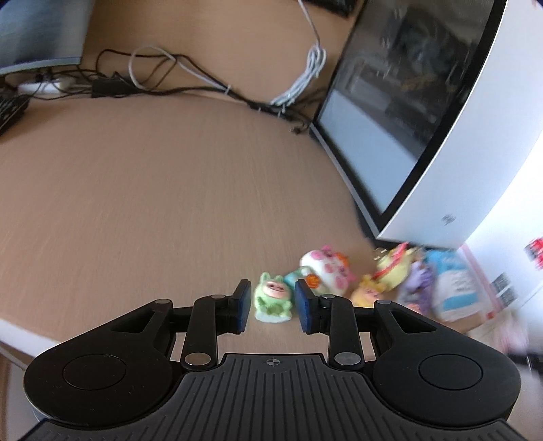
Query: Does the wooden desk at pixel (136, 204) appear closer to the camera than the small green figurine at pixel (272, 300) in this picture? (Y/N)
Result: N
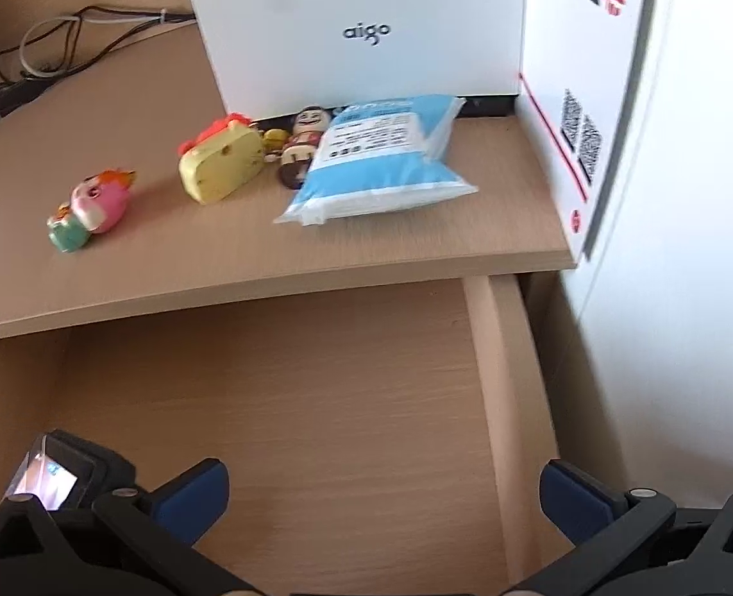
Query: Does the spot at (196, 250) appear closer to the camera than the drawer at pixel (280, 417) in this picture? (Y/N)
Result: Y
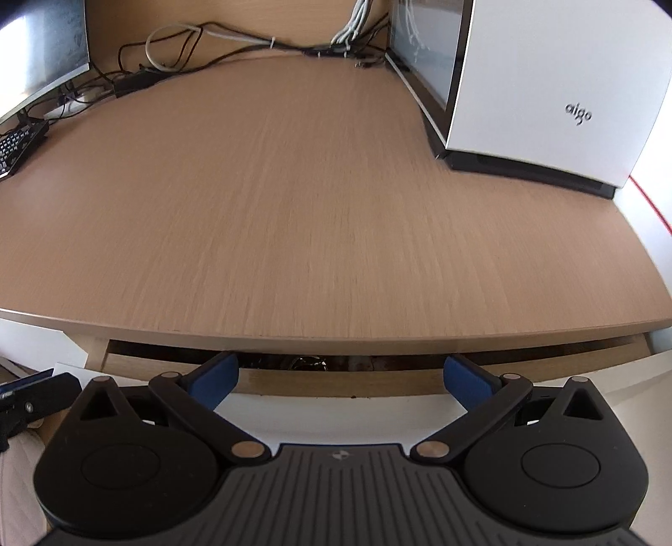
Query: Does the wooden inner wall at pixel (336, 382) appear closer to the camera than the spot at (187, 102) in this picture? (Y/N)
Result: Y
